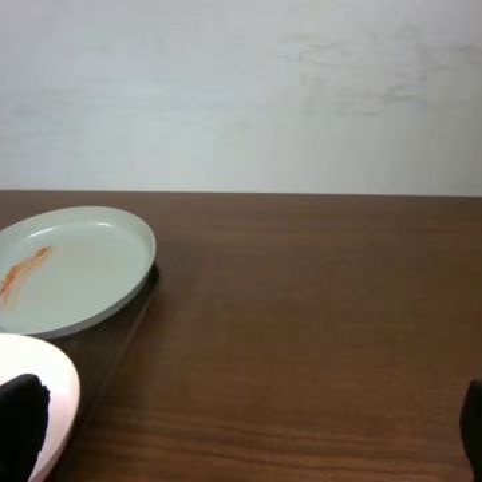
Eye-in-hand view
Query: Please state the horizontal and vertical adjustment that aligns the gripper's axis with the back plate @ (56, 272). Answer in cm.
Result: 20.0cm left / 14.2cm down.
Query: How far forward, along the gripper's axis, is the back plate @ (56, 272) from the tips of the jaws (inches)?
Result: 12.3in.
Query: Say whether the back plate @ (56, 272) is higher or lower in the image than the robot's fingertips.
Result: Higher.
